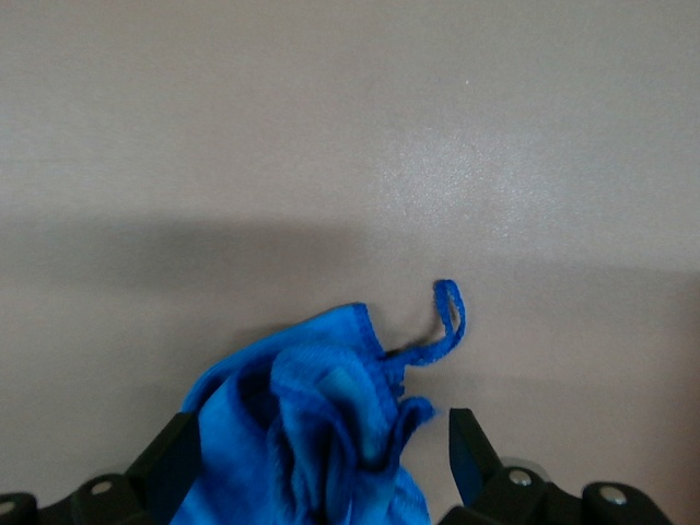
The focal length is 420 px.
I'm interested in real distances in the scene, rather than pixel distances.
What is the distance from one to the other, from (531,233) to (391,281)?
0.063m

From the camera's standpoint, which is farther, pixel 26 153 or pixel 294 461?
pixel 26 153

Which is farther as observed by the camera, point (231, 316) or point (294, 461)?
point (231, 316)

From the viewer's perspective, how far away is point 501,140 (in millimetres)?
174

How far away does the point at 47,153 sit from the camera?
0.172 metres

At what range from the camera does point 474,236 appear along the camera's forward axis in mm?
178

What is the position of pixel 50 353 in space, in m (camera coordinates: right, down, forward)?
(-0.130, 0.039, 0.181)

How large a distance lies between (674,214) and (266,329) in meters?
0.181

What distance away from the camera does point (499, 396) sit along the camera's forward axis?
18.6cm

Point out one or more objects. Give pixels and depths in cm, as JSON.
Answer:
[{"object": "wad", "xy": [307, 439], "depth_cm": 14.9}]

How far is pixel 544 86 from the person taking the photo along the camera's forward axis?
172 millimetres

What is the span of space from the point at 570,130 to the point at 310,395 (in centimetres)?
14.9

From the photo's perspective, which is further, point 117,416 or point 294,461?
point 117,416

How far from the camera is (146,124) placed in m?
0.171

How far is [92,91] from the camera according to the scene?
6.68 inches

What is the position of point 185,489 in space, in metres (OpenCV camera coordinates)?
(-0.054, 0.073, 0.135)

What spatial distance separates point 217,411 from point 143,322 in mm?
54

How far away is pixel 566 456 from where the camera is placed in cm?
19.0
